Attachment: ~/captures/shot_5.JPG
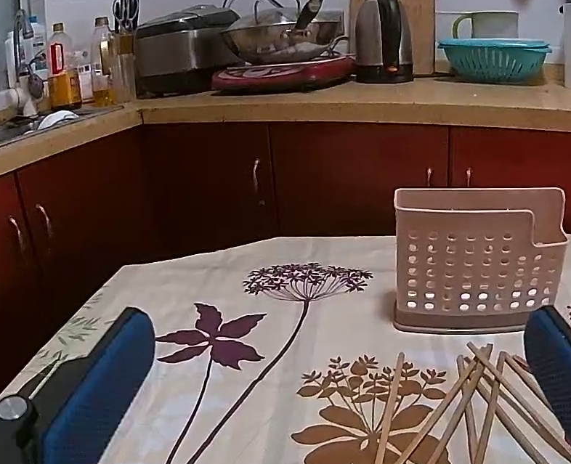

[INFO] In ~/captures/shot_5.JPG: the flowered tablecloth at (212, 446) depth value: 13.9 in
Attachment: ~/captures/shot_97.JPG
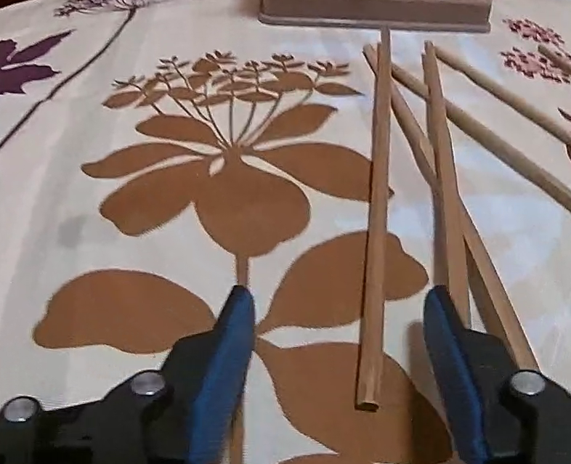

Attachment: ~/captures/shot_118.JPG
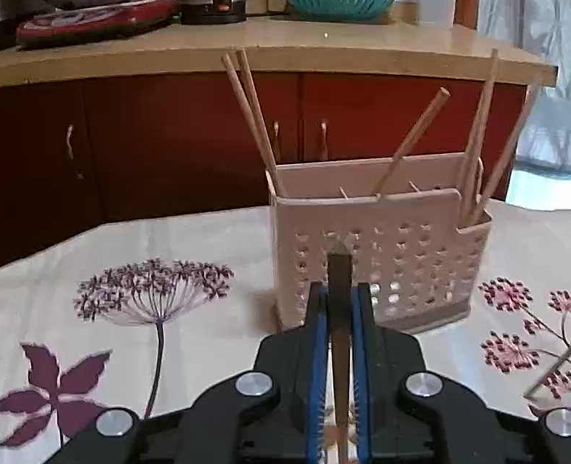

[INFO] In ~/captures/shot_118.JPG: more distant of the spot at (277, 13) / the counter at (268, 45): the spot at (277, 13)
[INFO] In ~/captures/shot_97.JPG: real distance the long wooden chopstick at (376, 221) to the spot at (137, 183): 3.8 in
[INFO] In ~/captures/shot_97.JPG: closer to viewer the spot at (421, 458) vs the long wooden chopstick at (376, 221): the spot at (421, 458)
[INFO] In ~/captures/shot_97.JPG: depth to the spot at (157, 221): 6.4 in
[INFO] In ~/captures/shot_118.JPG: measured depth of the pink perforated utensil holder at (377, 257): 13.1 in
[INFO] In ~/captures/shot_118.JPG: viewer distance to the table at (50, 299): 16.8 in
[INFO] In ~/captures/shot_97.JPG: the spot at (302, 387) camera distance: 4.7 in
